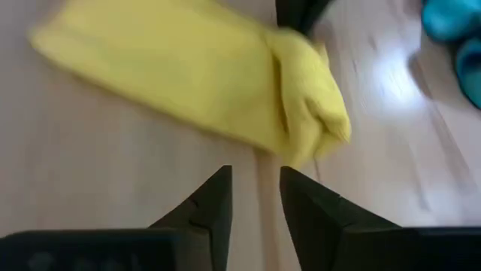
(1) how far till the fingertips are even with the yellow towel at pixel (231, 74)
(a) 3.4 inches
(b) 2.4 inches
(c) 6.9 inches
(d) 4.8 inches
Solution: a
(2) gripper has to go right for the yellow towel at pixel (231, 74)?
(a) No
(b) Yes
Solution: a
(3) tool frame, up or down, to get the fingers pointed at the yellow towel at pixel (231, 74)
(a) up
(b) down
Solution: a
